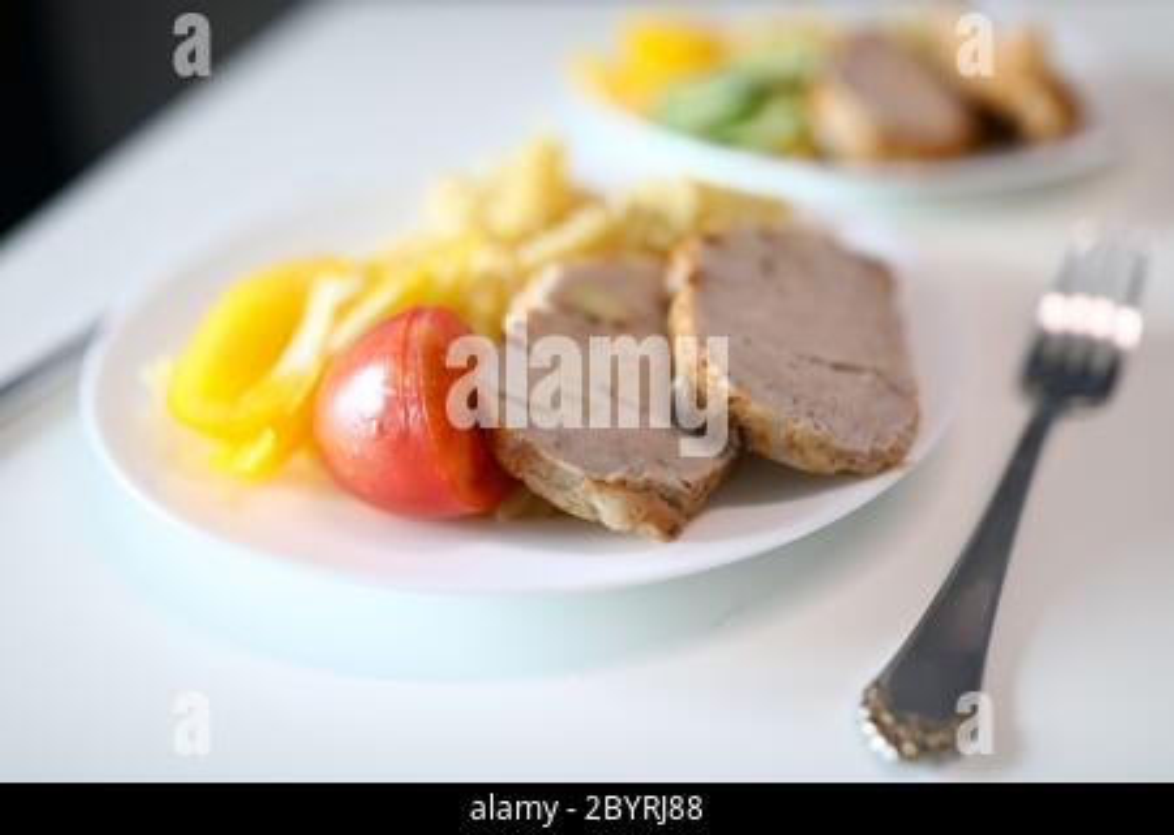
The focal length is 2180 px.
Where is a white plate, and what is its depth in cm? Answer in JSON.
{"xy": [450, 544], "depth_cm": 61.6}
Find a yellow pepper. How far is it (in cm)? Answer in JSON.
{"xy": [262, 361], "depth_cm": 67.5}
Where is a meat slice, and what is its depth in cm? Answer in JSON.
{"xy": [611, 452], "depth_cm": 62.6}
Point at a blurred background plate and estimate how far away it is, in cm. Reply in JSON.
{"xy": [833, 178], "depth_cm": 84.5}
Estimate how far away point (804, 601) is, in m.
0.626
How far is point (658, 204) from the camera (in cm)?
75.8
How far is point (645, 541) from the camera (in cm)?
61.6
